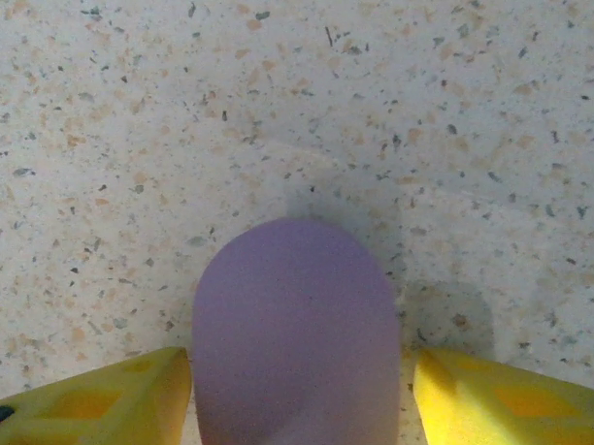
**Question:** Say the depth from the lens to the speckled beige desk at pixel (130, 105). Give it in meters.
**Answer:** roughly 0.099 m

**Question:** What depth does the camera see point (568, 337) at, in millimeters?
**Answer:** roughly 89 mm

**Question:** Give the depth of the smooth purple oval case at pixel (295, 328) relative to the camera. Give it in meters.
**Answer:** roughly 0.073 m

